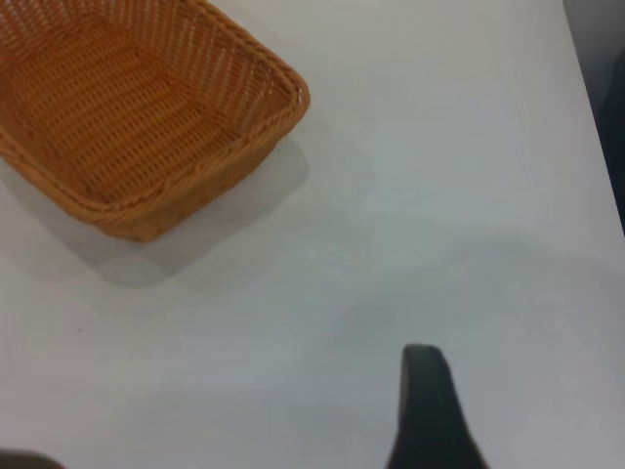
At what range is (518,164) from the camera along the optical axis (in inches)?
21.64

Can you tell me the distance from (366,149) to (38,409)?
0.336 meters

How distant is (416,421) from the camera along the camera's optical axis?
95 millimetres

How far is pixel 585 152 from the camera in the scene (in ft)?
1.852

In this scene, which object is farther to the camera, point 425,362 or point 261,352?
point 261,352

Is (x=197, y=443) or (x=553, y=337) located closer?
(x=197, y=443)

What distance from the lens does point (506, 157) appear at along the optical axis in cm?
55.2

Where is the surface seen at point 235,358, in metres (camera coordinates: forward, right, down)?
(0.434, -0.052, 0.087)

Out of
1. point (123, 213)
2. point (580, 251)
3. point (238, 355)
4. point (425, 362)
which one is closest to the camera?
point (425, 362)

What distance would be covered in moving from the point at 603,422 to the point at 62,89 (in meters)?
0.512

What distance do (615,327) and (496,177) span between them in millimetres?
160

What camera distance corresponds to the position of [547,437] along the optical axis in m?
0.427

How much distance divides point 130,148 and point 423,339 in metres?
0.287

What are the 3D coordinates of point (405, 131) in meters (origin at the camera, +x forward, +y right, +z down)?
(0.557, 0.092, -0.101)

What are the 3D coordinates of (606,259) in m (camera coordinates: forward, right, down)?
(0.507, 0.253, 0.017)

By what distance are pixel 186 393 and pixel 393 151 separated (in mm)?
279

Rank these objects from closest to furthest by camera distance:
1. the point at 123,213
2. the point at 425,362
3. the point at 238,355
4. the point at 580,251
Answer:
1. the point at 425,362
2. the point at 123,213
3. the point at 238,355
4. the point at 580,251

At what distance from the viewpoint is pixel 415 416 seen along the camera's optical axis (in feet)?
0.315

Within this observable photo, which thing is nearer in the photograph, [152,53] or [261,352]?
[261,352]

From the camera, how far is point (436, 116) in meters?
0.570

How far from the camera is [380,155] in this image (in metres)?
0.540

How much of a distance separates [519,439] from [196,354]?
9.34 inches

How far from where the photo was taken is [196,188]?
404 millimetres
